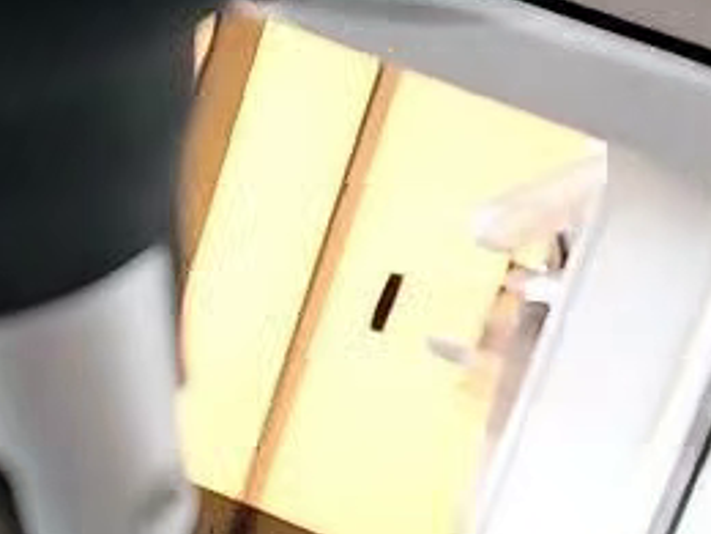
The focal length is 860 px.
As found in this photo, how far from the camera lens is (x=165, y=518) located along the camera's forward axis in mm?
107

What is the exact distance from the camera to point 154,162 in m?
0.081

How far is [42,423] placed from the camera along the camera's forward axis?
90 millimetres

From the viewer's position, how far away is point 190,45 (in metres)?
0.076

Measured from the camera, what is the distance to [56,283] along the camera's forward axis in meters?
0.083

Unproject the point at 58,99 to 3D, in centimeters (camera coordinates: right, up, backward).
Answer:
(-2.4, 1.4, -7.0)

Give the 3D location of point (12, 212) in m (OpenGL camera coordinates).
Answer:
(-0.030, 0.005, -0.077)

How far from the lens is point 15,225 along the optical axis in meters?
0.078

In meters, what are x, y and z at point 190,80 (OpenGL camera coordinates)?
(-0.016, 0.018, -0.082)

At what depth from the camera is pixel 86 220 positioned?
0.080m

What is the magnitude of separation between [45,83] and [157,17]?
0.010 m

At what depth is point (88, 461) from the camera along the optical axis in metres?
0.094

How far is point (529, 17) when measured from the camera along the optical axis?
0.156 m
